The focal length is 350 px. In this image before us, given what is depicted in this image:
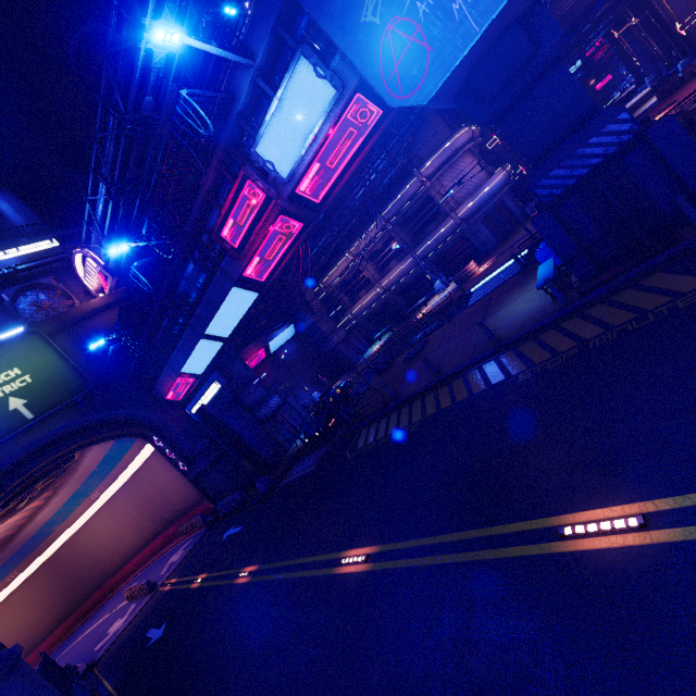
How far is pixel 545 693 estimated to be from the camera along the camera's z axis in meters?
4.20

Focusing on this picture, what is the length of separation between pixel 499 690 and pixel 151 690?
13.9 metres

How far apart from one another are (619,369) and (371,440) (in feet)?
33.1

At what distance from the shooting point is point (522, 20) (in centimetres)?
982

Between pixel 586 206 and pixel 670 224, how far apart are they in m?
2.24

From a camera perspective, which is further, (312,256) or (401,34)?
(312,256)

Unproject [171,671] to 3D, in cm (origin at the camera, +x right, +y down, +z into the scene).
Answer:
(-622, 1138, 1224)

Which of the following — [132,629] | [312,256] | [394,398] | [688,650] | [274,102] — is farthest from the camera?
[312,256]

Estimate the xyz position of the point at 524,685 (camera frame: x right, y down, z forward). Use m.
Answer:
(2.24, 4.28, 4.41)

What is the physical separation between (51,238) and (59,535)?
31.8m

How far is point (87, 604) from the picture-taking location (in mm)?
38594

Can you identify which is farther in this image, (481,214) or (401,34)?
(481,214)

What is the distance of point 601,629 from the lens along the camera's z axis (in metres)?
4.28

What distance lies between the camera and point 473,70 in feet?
33.8

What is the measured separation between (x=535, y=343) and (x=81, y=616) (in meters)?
54.0

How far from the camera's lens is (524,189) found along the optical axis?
33562 millimetres

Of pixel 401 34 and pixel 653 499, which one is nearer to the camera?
pixel 653 499

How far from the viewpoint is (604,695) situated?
3814 millimetres

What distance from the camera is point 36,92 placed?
41781 millimetres

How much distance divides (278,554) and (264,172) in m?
14.5

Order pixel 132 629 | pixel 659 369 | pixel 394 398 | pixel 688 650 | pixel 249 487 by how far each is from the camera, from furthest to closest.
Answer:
pixel 249 487, pixel 132 629, pixel 394 398, pixel 659 369, pixel 688 650

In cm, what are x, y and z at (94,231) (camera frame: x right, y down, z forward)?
(-1942, -894, 2661)

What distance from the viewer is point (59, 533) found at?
37.8m
